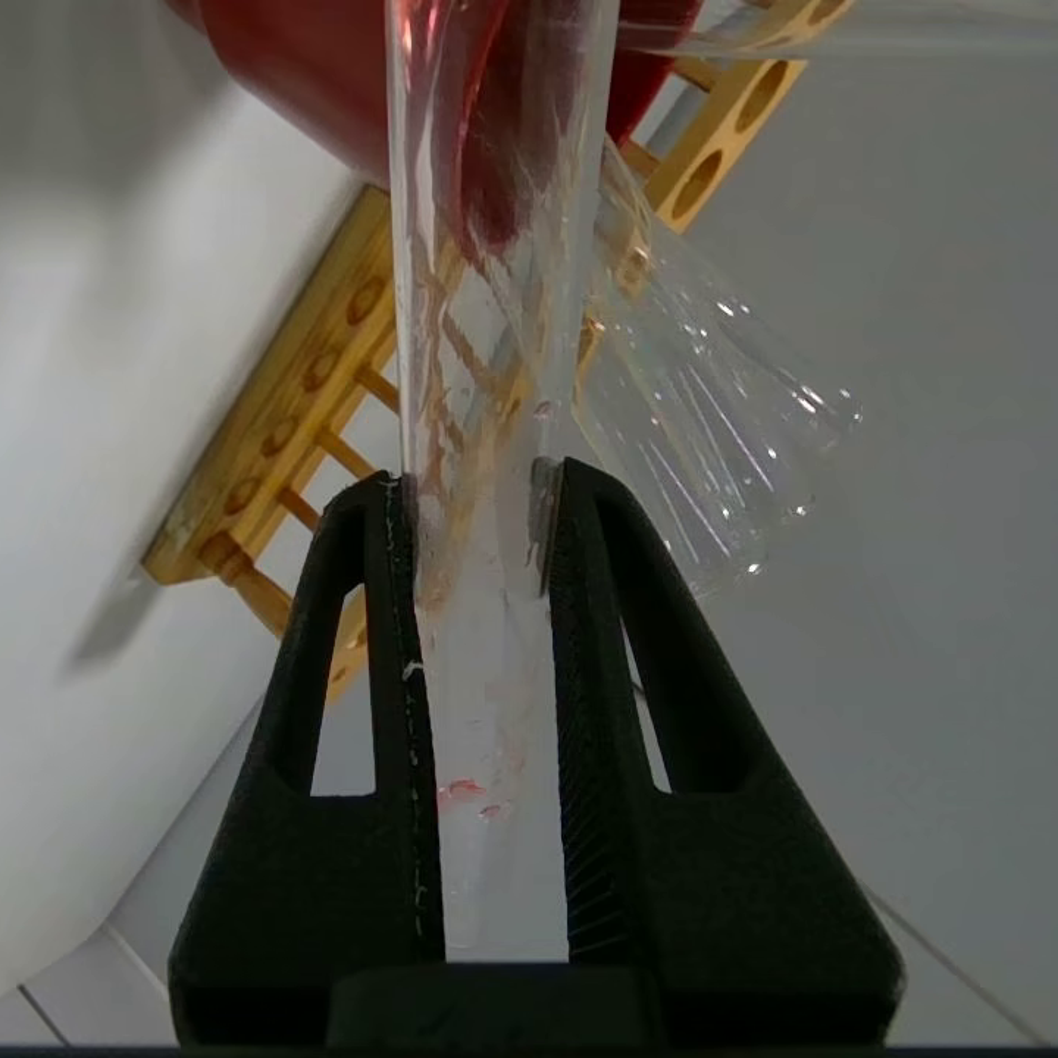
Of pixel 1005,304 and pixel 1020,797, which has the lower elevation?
It's pixel 1005,304.
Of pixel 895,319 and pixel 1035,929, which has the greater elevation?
Pixel 1035,929 is higher.
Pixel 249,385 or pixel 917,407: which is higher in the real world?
Pixel 917,407 is higher.
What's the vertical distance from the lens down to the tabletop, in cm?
It's 16.6 centimeters up.
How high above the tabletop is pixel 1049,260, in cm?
It's 18.3 centimeters up.
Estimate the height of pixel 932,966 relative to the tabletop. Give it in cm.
It's 35.9 centimeters up.
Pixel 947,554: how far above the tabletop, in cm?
It's 23.5 centimeters up.
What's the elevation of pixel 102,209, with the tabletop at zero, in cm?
It's 0.0 centimeters up.
